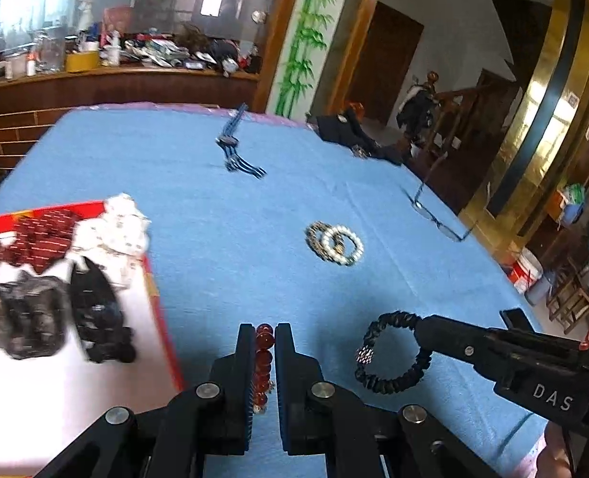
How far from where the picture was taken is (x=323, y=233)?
0.39 m

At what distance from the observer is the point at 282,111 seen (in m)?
1.05

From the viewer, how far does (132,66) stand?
64.6 centimetres

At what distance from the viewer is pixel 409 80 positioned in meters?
4.35

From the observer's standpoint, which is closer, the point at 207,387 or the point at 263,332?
the point at 207,387

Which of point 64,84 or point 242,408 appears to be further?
point 64,84

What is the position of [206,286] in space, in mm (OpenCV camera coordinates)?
(-85, 46, 277)

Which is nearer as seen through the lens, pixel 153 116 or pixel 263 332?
pixel 263 332

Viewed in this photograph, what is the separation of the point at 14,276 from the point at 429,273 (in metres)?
0.53

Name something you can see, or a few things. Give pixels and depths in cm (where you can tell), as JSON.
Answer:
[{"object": "dark patterned bracelet", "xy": [334, 244]}, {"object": "cluttered wooden counter", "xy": [101, 81], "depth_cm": 60.9}, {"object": "black bead bracelet", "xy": [393, 353]}, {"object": "red bead bracelet", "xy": [262, 367]}, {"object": "tray", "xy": [153, 281]}]

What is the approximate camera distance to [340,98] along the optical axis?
924 mm

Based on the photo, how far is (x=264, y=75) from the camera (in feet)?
2.66

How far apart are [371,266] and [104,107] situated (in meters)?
0.69

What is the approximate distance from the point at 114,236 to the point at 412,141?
11.112 feet

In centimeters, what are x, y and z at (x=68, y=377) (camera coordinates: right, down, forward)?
(-16.8, 10.3, 15.4)

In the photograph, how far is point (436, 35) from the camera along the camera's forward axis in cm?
370.1

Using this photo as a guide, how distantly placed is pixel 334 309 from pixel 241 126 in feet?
1.66

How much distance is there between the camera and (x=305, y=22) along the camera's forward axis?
2.711 feet
